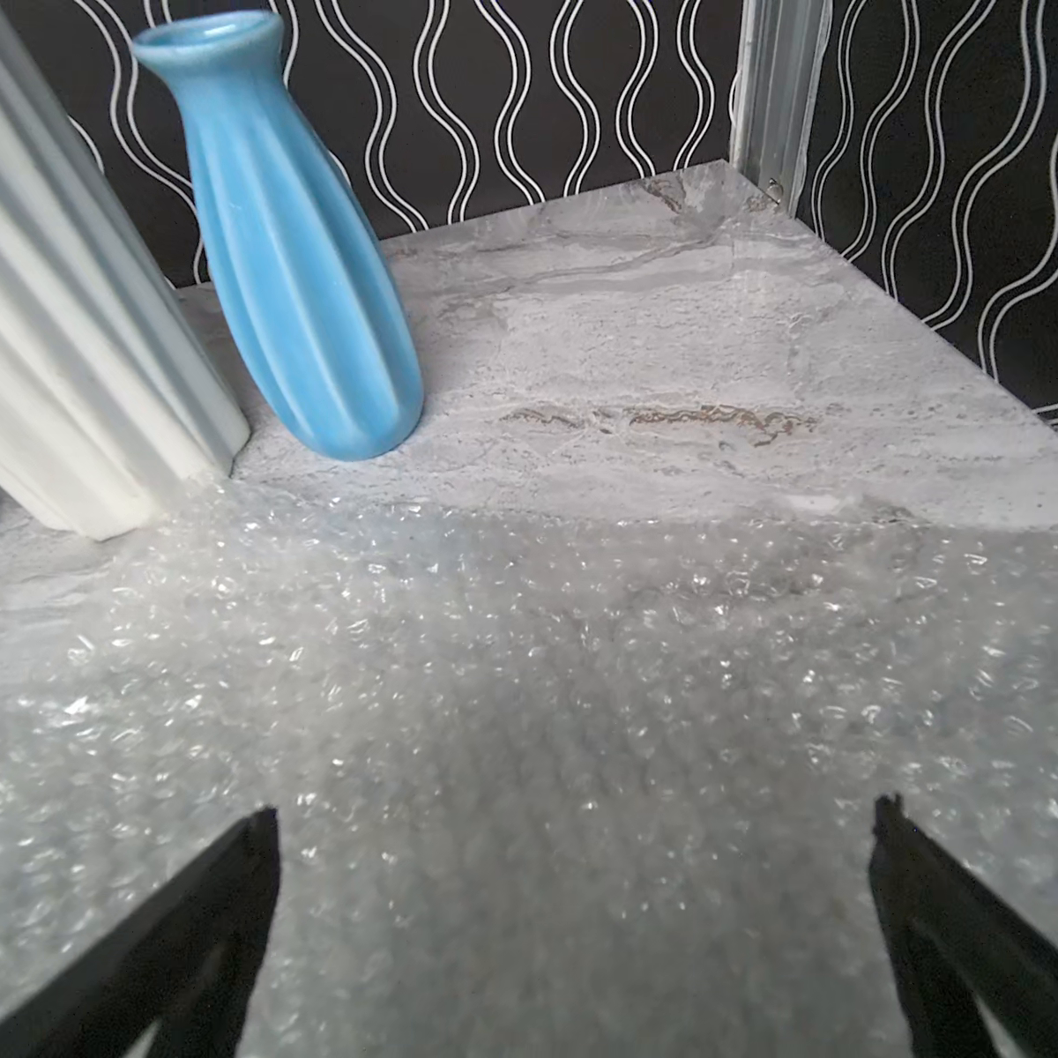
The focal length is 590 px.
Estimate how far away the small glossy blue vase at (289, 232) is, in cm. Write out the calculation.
True size ≈ 4.9 cm
Edges: (209, 261), (360, 207)
Size in pixels = √((360 - 209)² + (261 - 207)²) = 160 px
Depth = focal length · true size / size in pixels = 590 · 4.9 / 160 = 18.1 cm
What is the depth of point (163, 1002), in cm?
7.0
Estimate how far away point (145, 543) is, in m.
0.218
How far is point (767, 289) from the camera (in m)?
0.294
